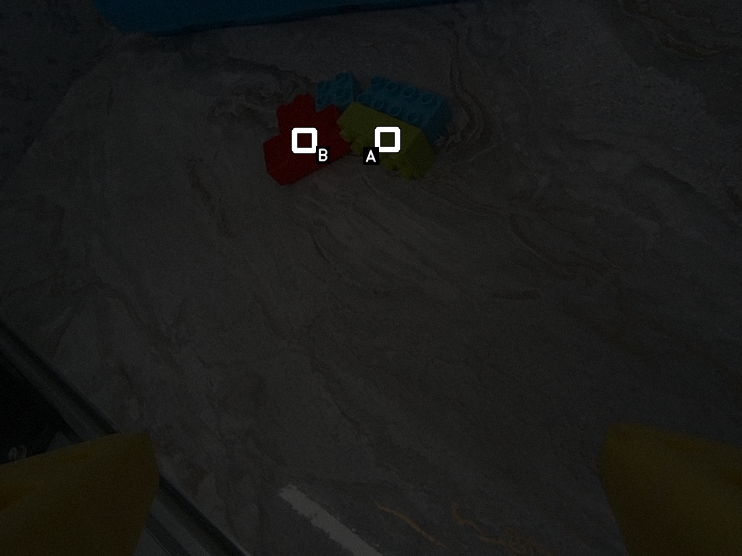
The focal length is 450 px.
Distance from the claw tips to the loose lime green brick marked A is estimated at 22.7 cm.
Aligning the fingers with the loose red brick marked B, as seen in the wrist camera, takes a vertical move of 2.2 cm up.
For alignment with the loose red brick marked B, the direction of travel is left.
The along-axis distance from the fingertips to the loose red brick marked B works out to 27.3 cm.
